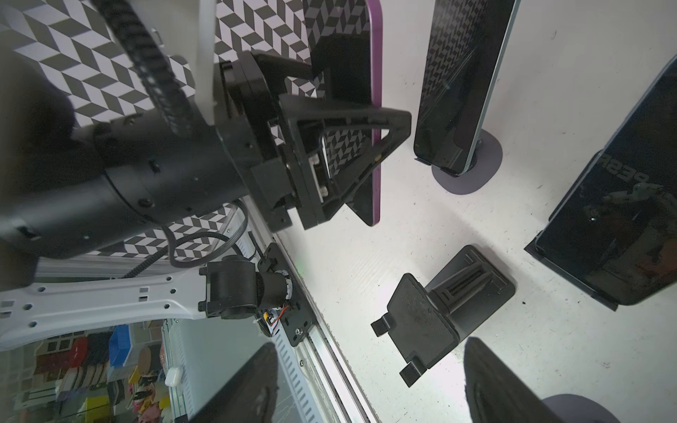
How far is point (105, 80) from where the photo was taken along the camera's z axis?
0.38 m

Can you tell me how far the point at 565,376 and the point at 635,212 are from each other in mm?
170

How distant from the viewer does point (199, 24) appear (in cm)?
9.8

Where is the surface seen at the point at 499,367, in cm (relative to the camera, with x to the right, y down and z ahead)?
(4.3, 4.2, 7.2)

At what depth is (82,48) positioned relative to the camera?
13.72 inches

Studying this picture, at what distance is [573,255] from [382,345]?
24.6 centimetres

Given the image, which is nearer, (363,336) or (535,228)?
(535,228)

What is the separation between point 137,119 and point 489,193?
319mm

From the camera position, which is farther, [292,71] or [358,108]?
[292,71]

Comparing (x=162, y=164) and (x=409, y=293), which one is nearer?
(x=162, y=164)

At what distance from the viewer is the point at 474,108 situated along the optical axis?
0.21 meters

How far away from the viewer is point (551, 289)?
240 mm

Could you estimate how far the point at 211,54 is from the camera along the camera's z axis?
10.4cm

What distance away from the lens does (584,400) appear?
0.701 feet

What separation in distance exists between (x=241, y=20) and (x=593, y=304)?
64.1 centimetres

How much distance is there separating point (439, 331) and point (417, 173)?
212mm

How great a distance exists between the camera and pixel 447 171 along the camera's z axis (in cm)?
25.4

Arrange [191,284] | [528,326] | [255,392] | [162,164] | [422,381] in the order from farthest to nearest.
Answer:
[191,284], [422,381], [528,326], [162,164], [255,392]

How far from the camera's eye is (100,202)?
11.0cm

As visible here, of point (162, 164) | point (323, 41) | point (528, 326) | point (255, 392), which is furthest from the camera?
point (528, 326)

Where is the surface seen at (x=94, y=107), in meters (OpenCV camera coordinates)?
(-0.441, -0.178, 0.391)

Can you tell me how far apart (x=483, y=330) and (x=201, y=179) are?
299 mm

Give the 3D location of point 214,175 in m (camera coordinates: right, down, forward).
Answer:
(-0.079, -0.023, 0.127)
